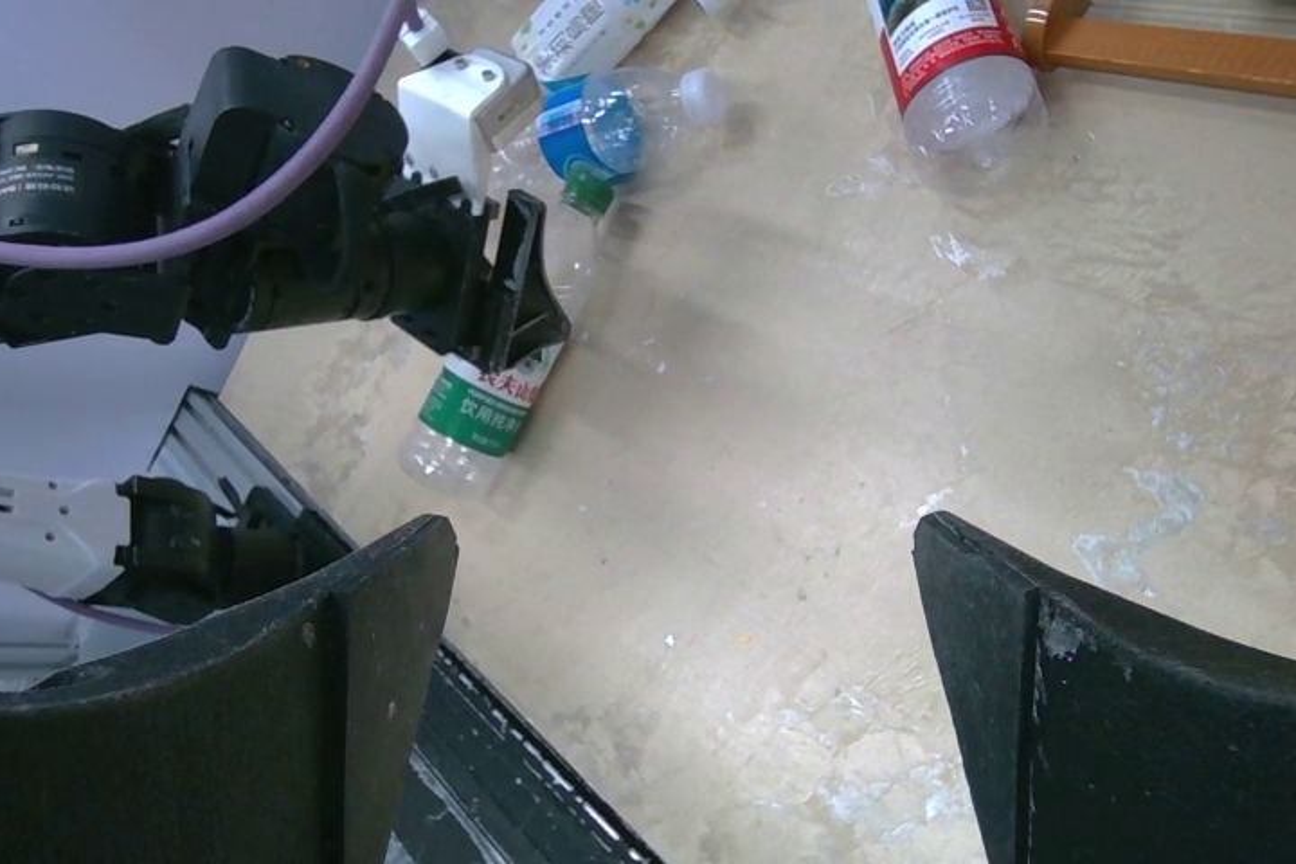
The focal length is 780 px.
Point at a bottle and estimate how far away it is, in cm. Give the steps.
Location: (616, 125)
Edges: (544, 153), (720, 83)
Size in the image = sqrt((720 - 544)**2 + (153 - 83)**2) = 189 px
Real size ~ 12.2 cm
Depth = focal length * real size / size in the image = 780 * 12.2 / 189 = 50.3 cm
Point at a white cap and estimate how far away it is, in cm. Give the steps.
Location: (706, 99)
Edges: (695, 69), (713, 125)
Size in the image = sqrt((713 - 695)**2 + (125 - 69)**2) = 59 px
Real size ~ 3.6 cm
Depth = focal length * real size / size in the image = 780 * 3.6 / 59 = 47.6 cm
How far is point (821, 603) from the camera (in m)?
0.397
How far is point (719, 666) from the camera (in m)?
0.420
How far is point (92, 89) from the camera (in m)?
0.632
